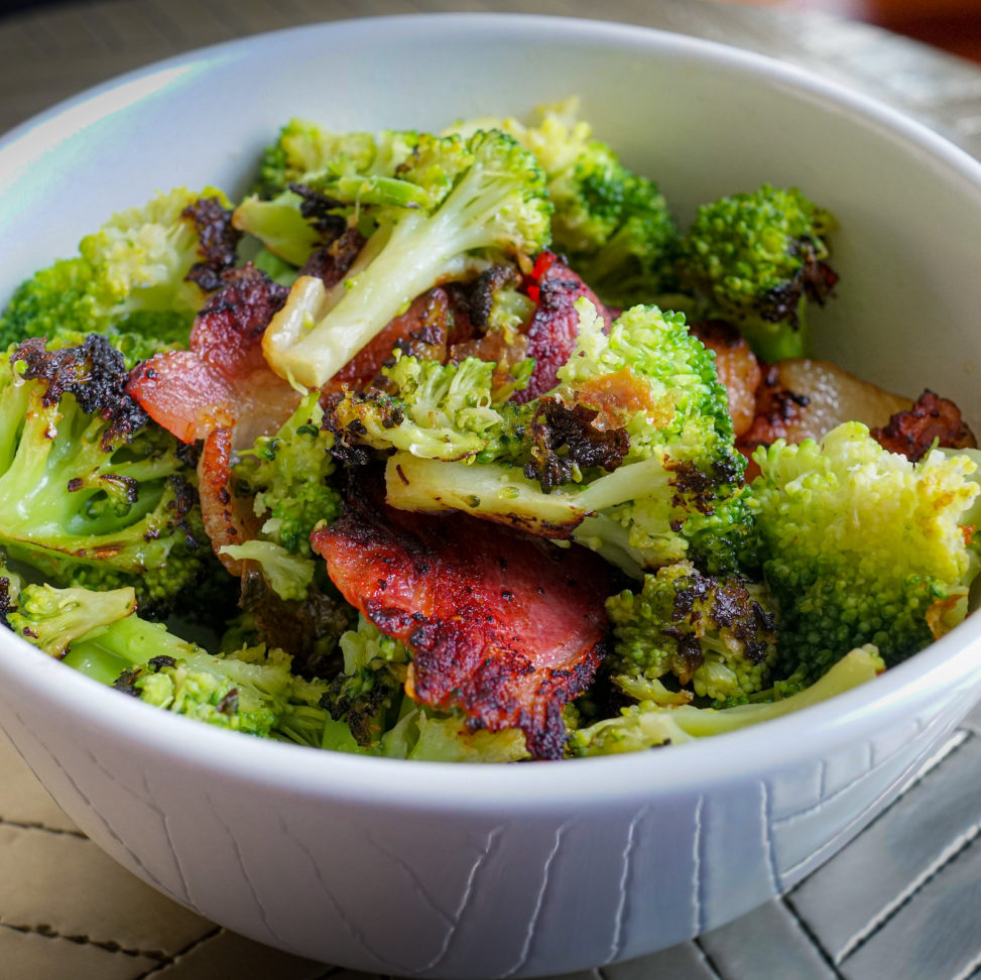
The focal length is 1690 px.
Prompt: Measure the width of the charred broccoli piece seen at (861, 545) from the image.
Response: around 1.2 inches

Prompt: How wide does the hand have to open to take the broccoli floret seen at (604, 451)?
Response: around 1.6 inches

Prompt: More than 0.51 inches wide: is that true of the red bacon meat seen at (476, 612)?
Response: yes

Prompt: How far does the camera sit from the charred broccoli piece seen at (861, 545)?
Response: around 9.8 inches

